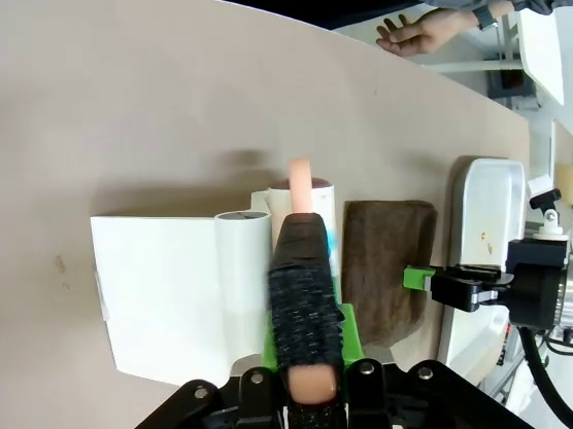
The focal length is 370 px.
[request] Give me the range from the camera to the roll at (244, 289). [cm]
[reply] 16.2 cm.
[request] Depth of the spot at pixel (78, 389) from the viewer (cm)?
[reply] 19.8 cm.
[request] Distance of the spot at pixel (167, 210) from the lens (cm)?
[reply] 23.0 cm.
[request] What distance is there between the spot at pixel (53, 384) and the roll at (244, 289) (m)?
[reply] 0.151 m.
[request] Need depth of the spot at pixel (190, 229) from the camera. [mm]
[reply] 179 mm.
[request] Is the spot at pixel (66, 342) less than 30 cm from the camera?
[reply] Yes.
